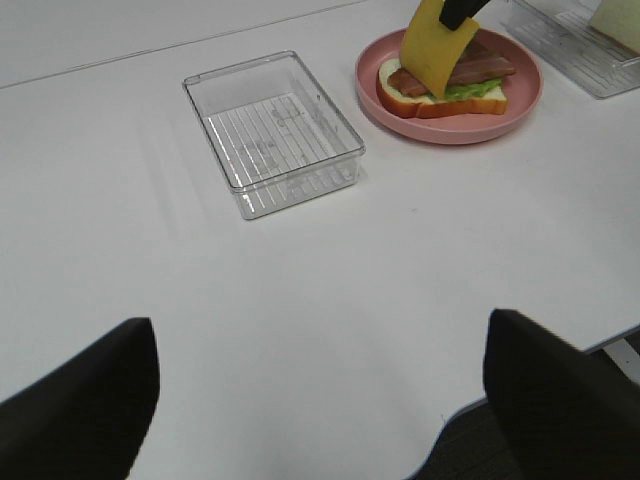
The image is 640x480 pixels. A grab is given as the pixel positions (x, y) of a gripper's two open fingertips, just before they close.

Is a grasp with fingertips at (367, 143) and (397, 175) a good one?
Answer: No

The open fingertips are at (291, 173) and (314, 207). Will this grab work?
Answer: Yes

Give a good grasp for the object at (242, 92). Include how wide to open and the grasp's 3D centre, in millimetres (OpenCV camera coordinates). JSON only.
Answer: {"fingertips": [[298, 112], [334, 98]], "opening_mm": 46, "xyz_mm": [-2, -125, 548]}

